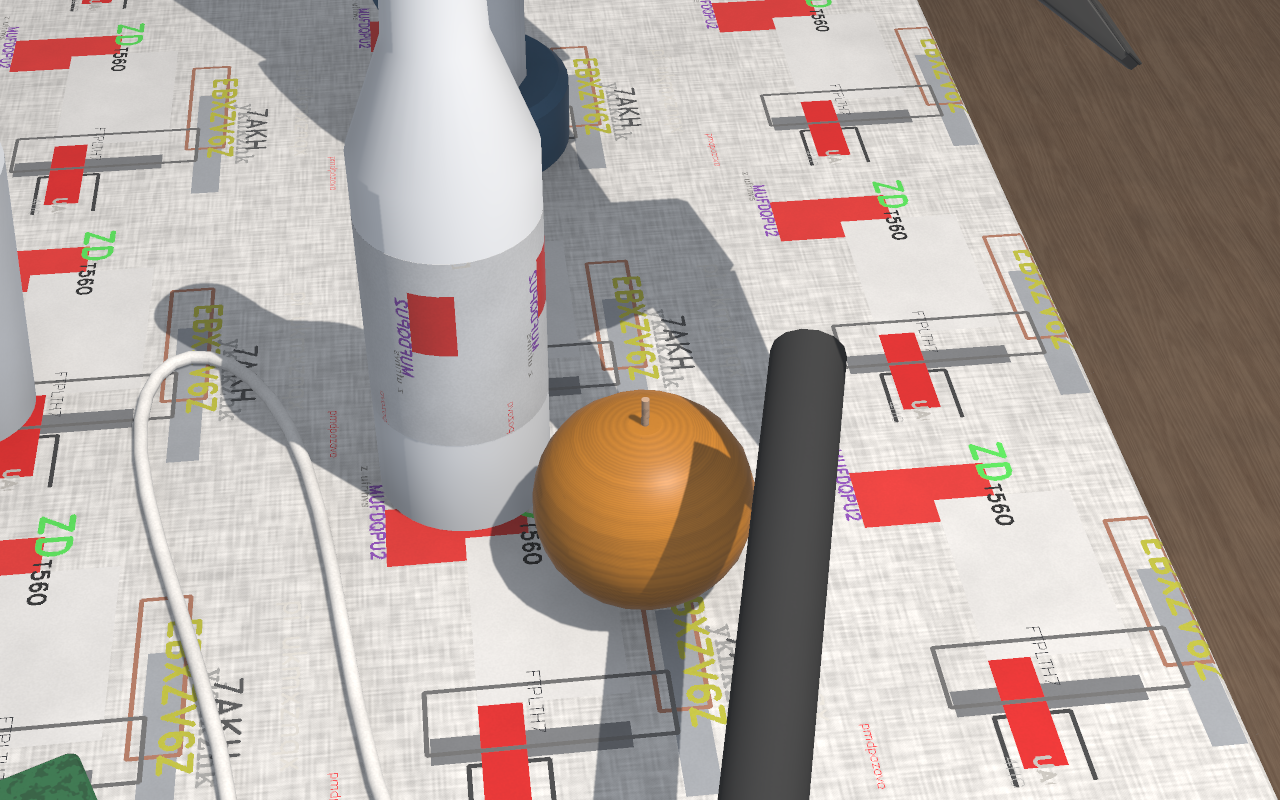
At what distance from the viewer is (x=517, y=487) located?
643 millimetres

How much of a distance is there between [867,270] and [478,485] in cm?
20.6

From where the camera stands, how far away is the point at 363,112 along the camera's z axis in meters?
0.557

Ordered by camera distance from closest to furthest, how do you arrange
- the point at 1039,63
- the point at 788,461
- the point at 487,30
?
1. the point at 788,461
2. the point at 487,30
3. the point at 1039,63

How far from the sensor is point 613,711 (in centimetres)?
58.9

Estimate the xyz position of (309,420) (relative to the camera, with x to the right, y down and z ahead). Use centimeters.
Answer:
(-12.0, 0.7, 68.7)

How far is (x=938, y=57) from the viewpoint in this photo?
0.876 metres

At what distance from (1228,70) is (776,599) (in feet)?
6.858

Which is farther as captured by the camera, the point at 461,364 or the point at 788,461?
the point at 461,364

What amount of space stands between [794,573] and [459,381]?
0.527ft

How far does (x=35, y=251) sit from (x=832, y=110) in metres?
0.346

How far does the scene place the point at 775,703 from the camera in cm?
46.1

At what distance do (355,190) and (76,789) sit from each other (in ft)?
0.623

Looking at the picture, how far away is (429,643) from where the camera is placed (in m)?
0.609

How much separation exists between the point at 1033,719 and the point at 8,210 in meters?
0.375

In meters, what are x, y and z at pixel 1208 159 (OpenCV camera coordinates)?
(0.674, -0.285, 2.242)

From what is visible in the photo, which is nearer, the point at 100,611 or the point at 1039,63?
the point at 100,611

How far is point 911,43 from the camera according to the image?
2.902ft

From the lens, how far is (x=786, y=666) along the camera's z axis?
1.532ft

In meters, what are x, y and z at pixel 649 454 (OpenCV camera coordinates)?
(0.003, 0.017, 0.582)

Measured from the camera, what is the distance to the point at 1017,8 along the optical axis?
8.194 feet

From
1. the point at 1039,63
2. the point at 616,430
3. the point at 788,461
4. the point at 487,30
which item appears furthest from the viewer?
the point at 1039,63
